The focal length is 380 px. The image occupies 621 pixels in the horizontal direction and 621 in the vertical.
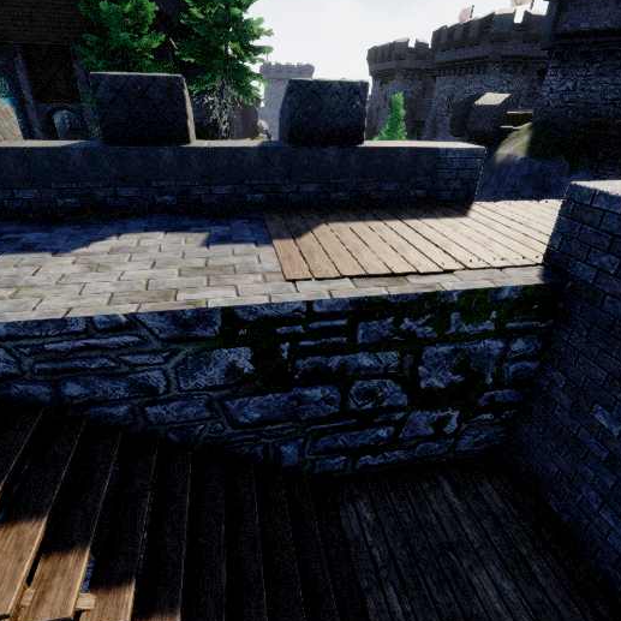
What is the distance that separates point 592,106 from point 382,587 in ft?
70.0

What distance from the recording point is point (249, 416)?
14.6ft

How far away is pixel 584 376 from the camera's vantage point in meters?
4.39

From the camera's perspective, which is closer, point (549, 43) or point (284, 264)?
point (284, 264)

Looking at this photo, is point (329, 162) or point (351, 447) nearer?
point (351, 447)

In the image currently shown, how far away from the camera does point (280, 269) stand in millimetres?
4542

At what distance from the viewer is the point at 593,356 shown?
4251mm

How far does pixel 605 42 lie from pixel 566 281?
1837cm

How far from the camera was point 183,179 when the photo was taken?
6.28 m

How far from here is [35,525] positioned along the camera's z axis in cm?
293

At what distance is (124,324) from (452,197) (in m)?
6.36

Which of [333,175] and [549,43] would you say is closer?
[333,175]

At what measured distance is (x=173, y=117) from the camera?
6.06m

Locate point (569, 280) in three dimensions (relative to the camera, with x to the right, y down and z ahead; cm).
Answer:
(296, -35, 447)

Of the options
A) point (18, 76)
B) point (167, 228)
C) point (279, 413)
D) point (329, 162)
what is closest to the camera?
point (279, 413)

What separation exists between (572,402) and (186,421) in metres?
4.46

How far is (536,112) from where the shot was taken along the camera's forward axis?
19.0 metres

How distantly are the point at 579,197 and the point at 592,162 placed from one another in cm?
1783

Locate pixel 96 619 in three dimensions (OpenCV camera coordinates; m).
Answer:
(-1.55, 2.24, 2.75)

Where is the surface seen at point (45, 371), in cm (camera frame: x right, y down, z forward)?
(-256, 59, 363)

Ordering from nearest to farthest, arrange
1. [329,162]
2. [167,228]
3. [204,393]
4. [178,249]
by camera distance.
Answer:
[204,393] → [178,249] → [167,228] → [329,162]

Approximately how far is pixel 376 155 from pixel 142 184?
13.1 feet

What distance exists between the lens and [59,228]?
5.58 meters
